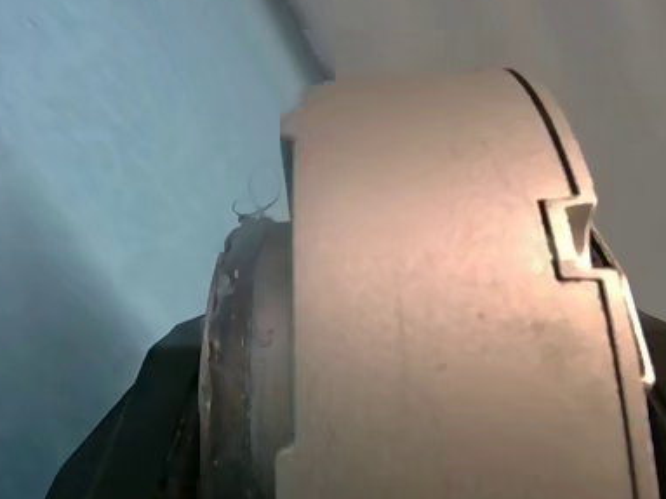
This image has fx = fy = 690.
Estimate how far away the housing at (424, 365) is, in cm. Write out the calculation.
Physical size ~ 3.2 cm
Edge pixels: (295, 376), (636, 349)
Apparent size = sqrt((636 - 295)**2 + (376 - 349)**2) = 342 px
Depth = focal length * physical size / apparent size = 690 * 3.2 / 342 = 6.5 cm
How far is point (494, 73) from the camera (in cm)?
8.6
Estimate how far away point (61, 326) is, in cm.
15.1
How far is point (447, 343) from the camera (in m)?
0.063
